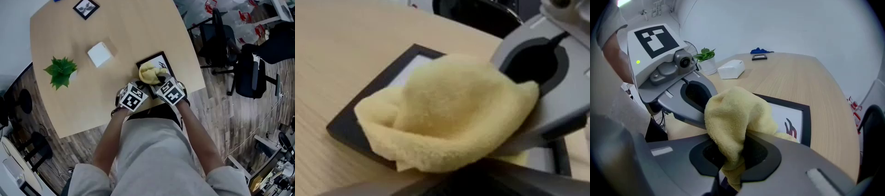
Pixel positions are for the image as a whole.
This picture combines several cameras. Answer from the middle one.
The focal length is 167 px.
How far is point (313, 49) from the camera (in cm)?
18.7
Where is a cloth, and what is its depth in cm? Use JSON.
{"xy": [442, 112], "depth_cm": 8.2}
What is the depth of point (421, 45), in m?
0.25
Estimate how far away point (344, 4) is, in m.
0.32
